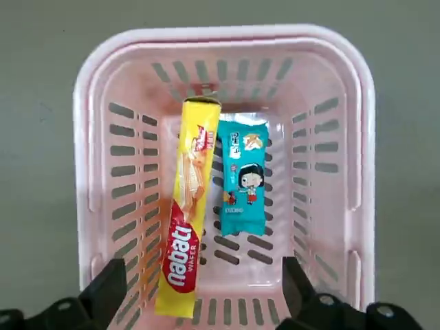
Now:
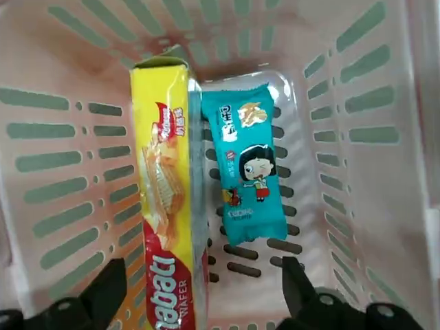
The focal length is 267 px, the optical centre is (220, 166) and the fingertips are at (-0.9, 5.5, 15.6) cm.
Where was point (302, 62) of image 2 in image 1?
[292, 112]
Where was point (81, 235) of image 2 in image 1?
[129, 205]
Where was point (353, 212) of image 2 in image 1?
[311, 217]
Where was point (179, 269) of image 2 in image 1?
[193, 237]
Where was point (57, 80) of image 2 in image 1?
[133, 99]
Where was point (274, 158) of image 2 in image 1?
[263, 174]
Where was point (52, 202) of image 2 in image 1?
[120, 178]
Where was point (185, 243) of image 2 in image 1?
[199, 220]
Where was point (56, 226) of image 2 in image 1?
[120, 194]
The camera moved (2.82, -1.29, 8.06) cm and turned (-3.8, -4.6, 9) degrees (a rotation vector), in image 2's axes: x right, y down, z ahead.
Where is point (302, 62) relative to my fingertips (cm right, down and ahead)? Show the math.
Match in image 1: (292, 112)
Lens distortion: small
With the camera's turn undone = (292, 112) rotated by (3.8, 4.6, -9) degrees = (306, 79)
Shift in y = 79 - 62 = 17 px
Pixels from centre = 79 - 166 = -87 px
Depth = (focal length * move down - pixels from centre * move ahead) / shift = (267 * (-1.29) - (-87) * 8.06) / 17 = (-344.43 - (-701.22)) / 17 = 356.79 / 17 = 21.0 cm
Right of the camera = (x - centre x) * depth / focal length = (302 - 220) * 21.0 / 267 = 6.4 cm
Down from the camera = (y - centre y) * depth / focal length = (62 - 166) * 21.0 / 267 = -8.2 cm
Offset = (right, down, depth) - fingertips = (6.4, -8.2, 21.0) - (-0.9, 5.5, 15.6) = (7.3, -13.7, 5.4) cm
Between the fingers? no
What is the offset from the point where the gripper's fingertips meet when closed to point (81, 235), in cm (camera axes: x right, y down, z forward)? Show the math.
Match in image 1: (129, 205)
Lens distortion: small
With the camera's turn undone = (129, 205) rotated by (3.8, 4.6, -9) degrees = (159, 198)
Shift in x = 159 - 81 = 78 px
Pixels from centre = 159 - 220 = -61 px
Depth = (focal length * move right - pixels from centre * move ahead) / shift = (267 * 2.82 - (-61) * 8.06) / 78 = (752.94 - (-491.66)) / 78 = 1244.6 / 78 = 16.0 cm
Right of the camera ≈ -8.5 cm
Down from the camera ≈ 4.2 cm
Offset = (right, down, depth) - fingertips = (-8.5, 4.2, 16.0) - (-0.9, 5.5, 15.6) = (-7.6, -1.3, 0.4) cm
Between the fingers? no
